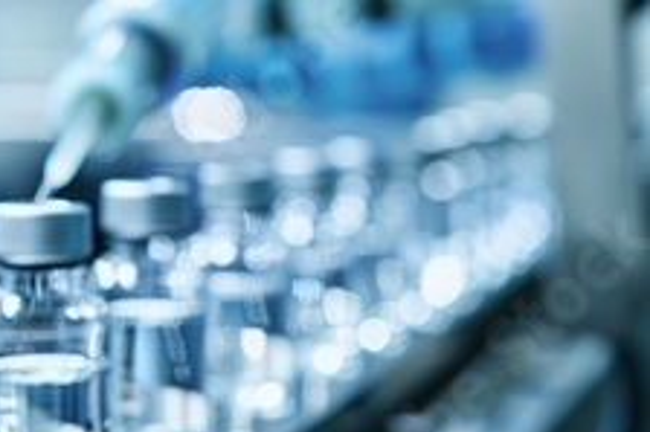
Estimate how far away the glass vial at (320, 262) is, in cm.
88.9
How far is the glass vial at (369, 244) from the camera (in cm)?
101.1
